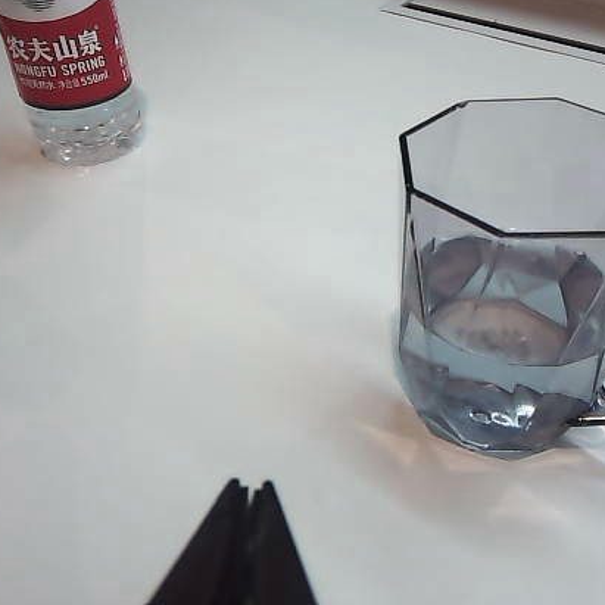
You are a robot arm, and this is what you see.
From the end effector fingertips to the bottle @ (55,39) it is 32.5 cm.
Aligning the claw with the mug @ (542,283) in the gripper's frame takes 6.9 cm to the right and 2.2 cm down.
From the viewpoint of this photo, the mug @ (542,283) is 18.4 cm away.
